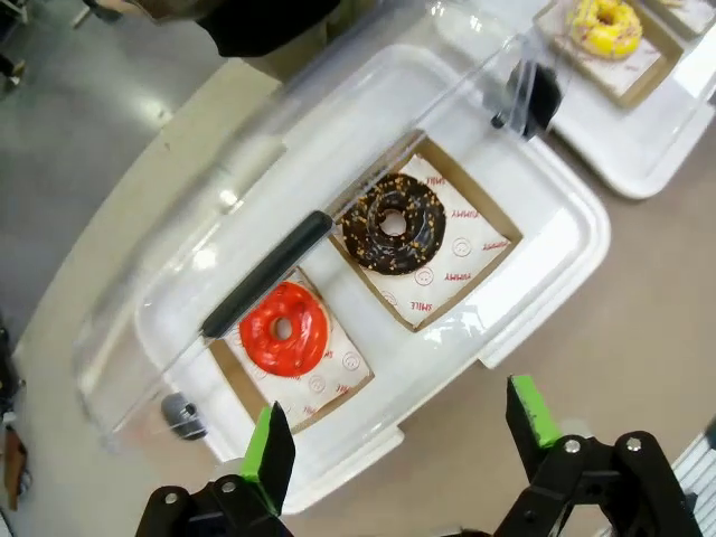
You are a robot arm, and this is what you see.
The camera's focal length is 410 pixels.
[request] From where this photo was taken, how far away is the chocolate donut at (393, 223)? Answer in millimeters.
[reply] 371 millimeters
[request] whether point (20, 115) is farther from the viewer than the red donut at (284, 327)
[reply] yes
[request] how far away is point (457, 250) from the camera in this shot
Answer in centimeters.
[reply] 37.3 centimeters
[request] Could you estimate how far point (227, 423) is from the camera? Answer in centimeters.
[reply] 36.9 centimeters
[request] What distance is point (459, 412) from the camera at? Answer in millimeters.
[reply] 370 millimeters
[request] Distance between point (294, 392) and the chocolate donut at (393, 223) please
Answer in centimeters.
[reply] 18.2 centimeters
